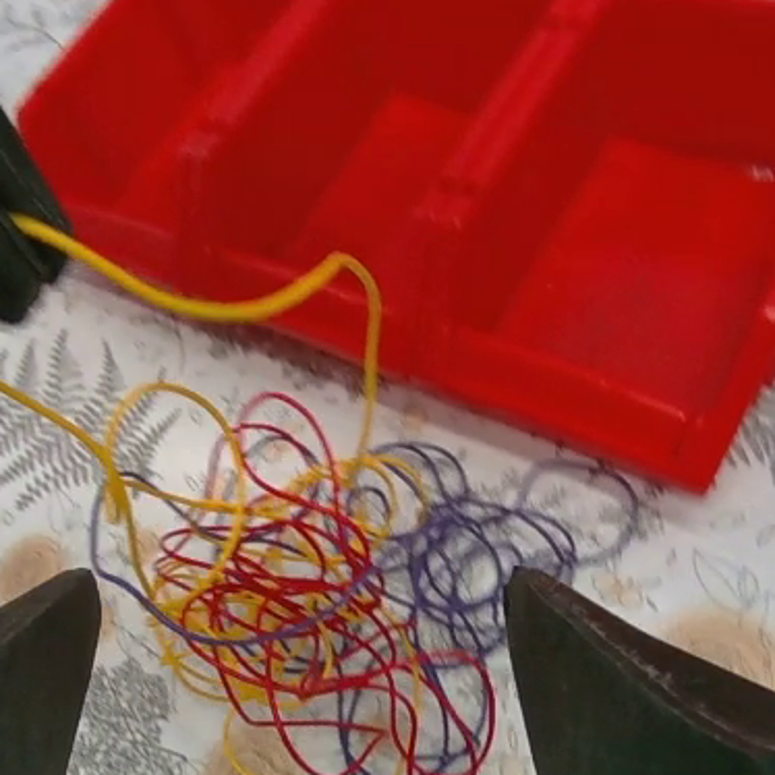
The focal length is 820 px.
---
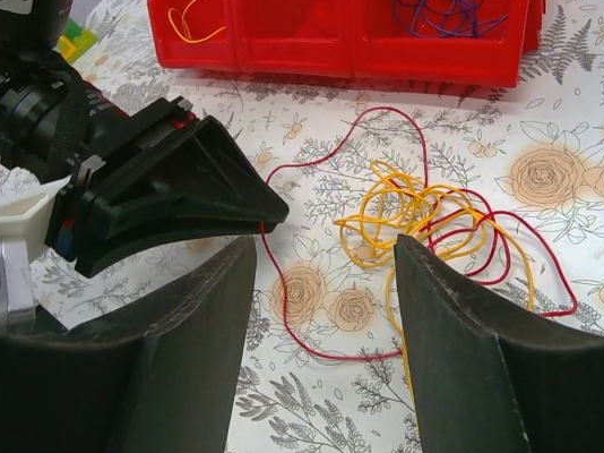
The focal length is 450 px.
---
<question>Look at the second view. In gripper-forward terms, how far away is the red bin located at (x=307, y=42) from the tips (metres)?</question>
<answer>Counting only the direction the gripper points, the red bin located at (x=307, y=42) is ahead of the jaw tips by 0.24 m.</answer>
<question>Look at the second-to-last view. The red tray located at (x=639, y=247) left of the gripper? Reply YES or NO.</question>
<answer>NO</answer>
